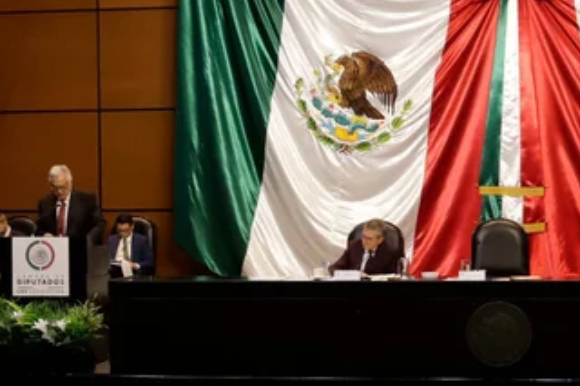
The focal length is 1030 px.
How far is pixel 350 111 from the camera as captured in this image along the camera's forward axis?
760 cm

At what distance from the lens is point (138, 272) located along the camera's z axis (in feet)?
24.7

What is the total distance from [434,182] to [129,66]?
2.63m

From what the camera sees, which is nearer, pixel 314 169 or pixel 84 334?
pixel 84 334

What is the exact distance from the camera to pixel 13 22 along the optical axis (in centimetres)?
843

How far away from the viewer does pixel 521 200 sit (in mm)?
7207

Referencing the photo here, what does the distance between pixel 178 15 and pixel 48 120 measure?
147 cm

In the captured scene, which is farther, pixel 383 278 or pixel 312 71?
pixel 312 71

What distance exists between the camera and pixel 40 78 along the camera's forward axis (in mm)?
8405

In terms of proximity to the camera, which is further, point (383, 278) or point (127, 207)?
point (127, 207)

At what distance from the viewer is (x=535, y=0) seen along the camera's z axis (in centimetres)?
732

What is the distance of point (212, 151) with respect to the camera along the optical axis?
765cm

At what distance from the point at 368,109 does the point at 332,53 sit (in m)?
0.49

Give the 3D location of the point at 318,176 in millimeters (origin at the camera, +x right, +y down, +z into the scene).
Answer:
(208, -120, 7596)

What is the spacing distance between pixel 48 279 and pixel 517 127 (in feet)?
11.3

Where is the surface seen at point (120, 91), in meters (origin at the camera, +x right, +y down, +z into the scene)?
(-1.35, -0.81, 8.28)

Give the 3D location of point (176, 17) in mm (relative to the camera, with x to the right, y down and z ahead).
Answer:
(-872, -1357, 8010)

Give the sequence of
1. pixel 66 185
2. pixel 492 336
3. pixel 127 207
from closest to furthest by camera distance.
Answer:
pixel 492 336 < pixel 66 185 < pixel 127 207

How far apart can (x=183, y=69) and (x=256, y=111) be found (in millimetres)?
639

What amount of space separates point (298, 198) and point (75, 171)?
6.44 ft

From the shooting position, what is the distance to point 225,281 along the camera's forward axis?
511 centimetres

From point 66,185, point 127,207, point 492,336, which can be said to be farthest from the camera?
point 127,207

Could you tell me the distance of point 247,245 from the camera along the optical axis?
759cm
